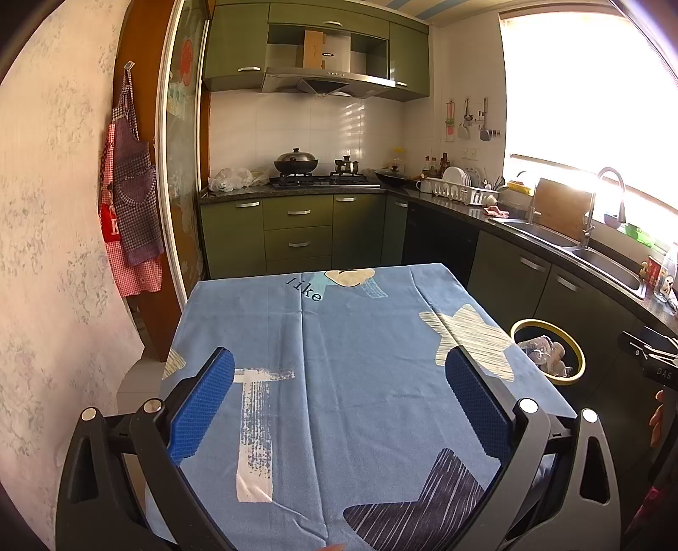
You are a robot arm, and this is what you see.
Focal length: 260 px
> How far apart, point to point, are the surface at (425, 246) and the surface at (130, 264) in inches? Just the number.
59.9
> Tell which is farther away: the surface at (539, 173) or the surface at (350, 123).
surface at (350, 123)
> For this image, determine the depth of the surface at (130, 264). (in inches) Just the number.
33.8
> For this image, is the camera closer to the surface at (467, 254) or not, when compared with the surface at (425, 246)?
Yes
> Please report the distance between the lens and the surface at (243, 257). (in inches) Just the number.
64.9
> Estimate the camera's range to the surface at (457, 315). (in inches) Just the number.
19.7
